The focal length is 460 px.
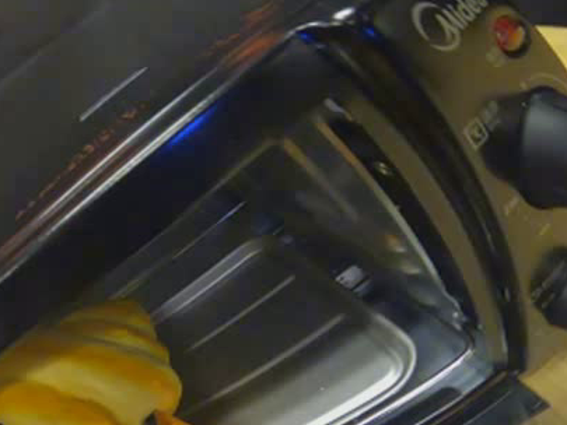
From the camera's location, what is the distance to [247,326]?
0.666 feet

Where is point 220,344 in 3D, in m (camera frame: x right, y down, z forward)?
(-0.026, 0.069, 0.201)

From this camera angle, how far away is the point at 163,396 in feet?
0.429

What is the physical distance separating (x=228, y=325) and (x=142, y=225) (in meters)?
0.129

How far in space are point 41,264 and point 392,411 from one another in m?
0.139

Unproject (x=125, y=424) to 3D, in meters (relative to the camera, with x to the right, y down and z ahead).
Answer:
(-0.042, 0.072, 0.115)

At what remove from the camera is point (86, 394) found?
11.4 centimetres

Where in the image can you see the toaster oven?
[354, 204]

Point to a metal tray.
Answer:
[300,358]

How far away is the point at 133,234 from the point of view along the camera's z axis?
0.302 feet

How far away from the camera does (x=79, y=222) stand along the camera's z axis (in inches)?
3.35

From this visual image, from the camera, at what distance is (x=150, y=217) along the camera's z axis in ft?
0.303

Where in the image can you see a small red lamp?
(510, 32)

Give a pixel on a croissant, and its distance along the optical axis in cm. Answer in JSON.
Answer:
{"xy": [77, 413], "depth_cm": 10.7}

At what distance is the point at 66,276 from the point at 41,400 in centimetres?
5.4

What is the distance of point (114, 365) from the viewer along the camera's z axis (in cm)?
12.5

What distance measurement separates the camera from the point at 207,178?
3.74 inches
